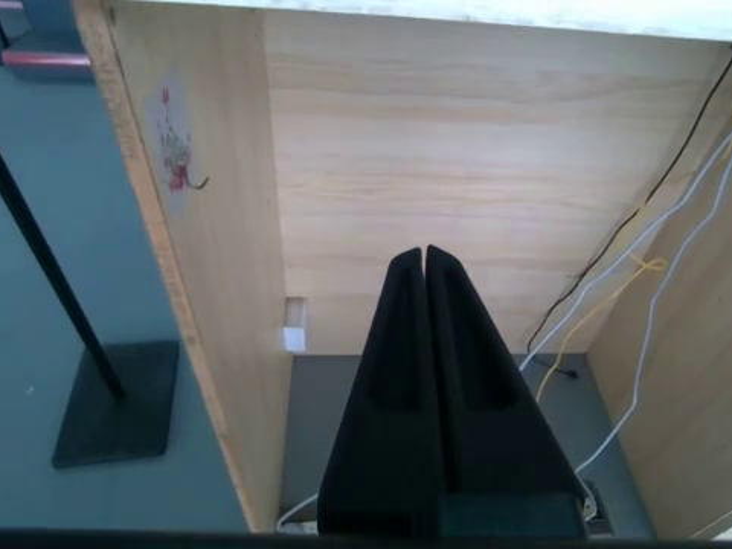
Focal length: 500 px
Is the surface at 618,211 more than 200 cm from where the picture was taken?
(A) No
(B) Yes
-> (A)
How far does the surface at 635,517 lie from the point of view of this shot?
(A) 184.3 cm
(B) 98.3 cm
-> (B)
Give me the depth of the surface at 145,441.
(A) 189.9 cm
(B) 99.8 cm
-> (B)
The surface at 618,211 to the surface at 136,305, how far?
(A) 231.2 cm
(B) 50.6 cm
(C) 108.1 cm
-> (C)
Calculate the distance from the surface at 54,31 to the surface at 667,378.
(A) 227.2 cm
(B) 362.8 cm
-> (A)
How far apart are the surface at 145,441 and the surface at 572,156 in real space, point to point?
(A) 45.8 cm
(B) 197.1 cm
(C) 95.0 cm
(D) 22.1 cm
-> (C)
